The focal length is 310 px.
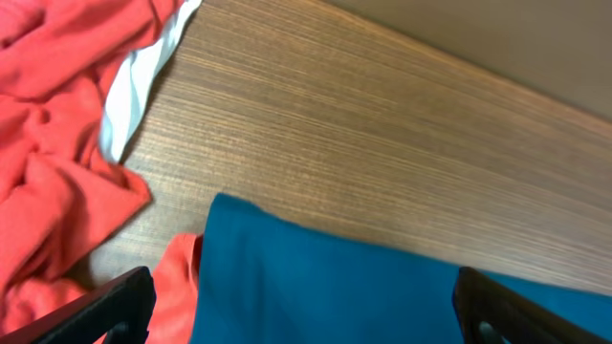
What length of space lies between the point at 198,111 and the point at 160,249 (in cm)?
10.1

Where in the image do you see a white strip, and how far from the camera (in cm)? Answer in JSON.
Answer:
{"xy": [134, 86], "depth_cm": 21.0}

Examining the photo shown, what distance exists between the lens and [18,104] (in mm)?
171

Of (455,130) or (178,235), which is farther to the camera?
(455,130)

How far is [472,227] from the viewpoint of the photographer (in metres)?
0.260

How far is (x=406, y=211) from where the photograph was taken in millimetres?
249

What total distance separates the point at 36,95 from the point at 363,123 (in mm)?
217

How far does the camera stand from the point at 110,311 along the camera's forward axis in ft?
0.244

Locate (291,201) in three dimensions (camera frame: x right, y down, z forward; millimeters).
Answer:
(-11, 21, 231)

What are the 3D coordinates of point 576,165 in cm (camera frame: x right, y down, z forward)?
(26.1, -0.7, 29.7)

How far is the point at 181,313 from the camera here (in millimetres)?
184

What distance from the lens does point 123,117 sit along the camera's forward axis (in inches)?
8.10

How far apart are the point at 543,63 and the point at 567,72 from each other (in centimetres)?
2.4

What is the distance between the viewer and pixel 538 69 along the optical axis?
277 mm

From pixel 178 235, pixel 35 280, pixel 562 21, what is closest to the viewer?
pixel 35 280

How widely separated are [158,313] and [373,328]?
0.478 ft

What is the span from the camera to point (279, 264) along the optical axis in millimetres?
218

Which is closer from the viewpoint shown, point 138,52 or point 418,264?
point 138,52
